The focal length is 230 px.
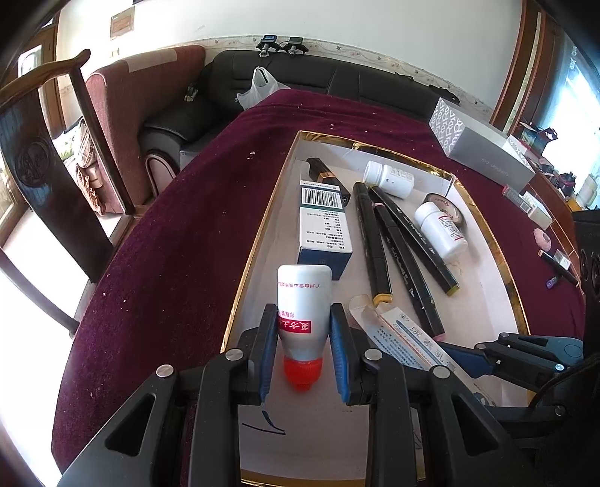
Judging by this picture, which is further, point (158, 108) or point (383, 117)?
point (158, 108)

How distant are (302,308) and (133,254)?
5.65 inches

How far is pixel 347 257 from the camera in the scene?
14.6 centimetres

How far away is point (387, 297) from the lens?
152 mm

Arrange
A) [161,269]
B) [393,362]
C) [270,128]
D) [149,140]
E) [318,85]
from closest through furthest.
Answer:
1. [393,362]
2. [161,269]
3. [270,128]
4. [149,140]
5. [318,85]

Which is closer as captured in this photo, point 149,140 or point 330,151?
point 330,151

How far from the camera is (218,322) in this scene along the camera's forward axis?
0.437 ft

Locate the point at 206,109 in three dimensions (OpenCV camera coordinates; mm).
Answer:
(-549, -840, 1058)

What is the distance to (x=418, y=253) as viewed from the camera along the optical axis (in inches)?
7.65

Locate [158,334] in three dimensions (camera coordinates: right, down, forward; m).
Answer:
(-0.089, 0.050, 0.117)

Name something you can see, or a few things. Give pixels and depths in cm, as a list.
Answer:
- grey box (484, 150): 35.7 cm
- red cap (303, 372): 10.6 cm
- ointment box (409, 341): 11.4 cm
- gold-rimmed tray (261, 234): 13.6 cm

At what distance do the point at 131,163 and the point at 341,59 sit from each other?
57.36 inches

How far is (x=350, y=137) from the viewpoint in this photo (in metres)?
0.358

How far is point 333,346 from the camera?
0.096 meters

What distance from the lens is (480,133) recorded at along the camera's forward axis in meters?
0.454

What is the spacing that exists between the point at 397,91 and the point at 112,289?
1.616 meters

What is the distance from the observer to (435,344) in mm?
109

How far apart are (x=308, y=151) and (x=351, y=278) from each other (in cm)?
17.2
